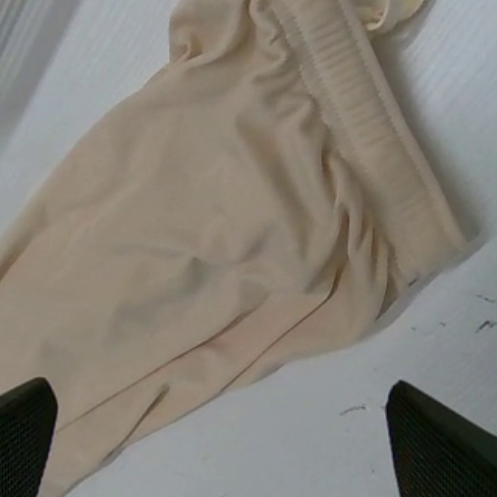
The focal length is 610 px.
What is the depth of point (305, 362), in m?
0.34
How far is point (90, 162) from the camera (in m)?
0.36
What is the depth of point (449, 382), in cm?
30.9
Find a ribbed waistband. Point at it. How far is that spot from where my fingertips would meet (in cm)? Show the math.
Where the fingertips would meet: pixel (218, 392), depth ≈ 14.9 cm
Ribbed waistband: pixel (325, 31), depth ≈ 25.2 cm
Ahead = object depth - fingertip depth = 25.2 - 14.9 = 10.3 cm
Right of the fingertips ≈ 4.0 cm
Down from the fingertips ≈ -13.9 cm
Straight-line distance = √(ahead² + right² + down²) = √(10.3² + 4.0² + (-13.9)²) = 17.8 cm
